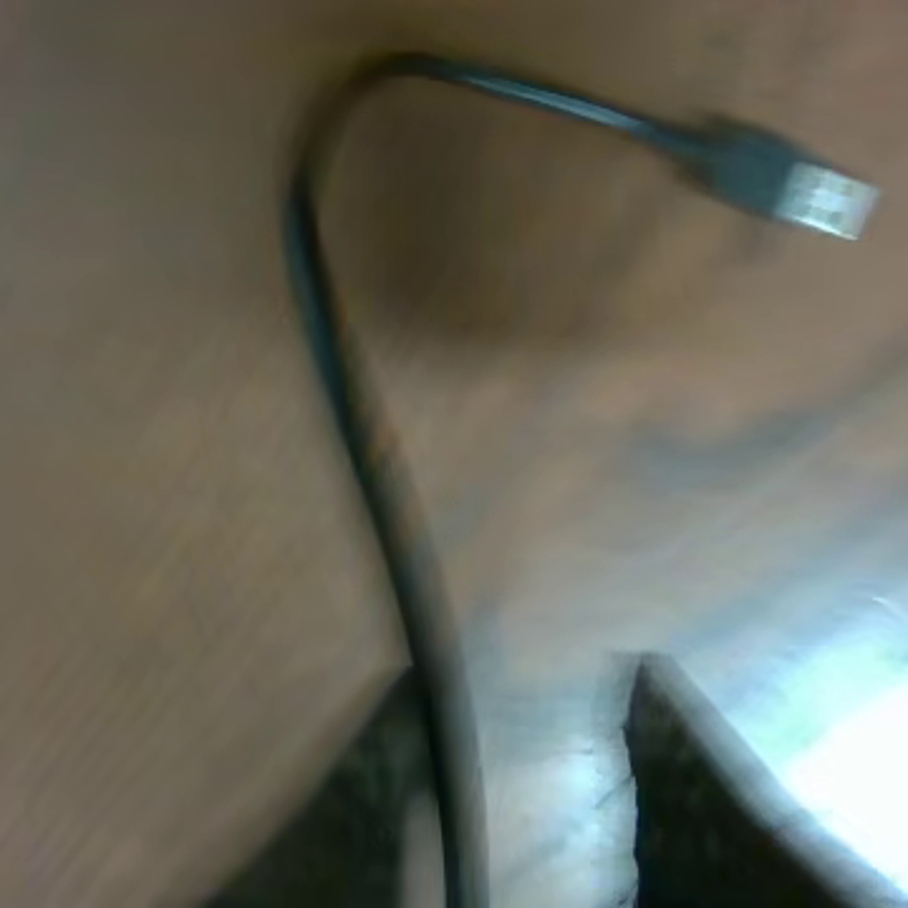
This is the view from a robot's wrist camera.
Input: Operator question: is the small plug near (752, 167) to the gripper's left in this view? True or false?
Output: false
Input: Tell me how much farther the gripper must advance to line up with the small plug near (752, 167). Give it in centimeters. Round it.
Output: 11 centimeters in the pointing direction.
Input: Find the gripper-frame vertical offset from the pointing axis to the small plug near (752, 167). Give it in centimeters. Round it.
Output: It's 5 centimeters up.
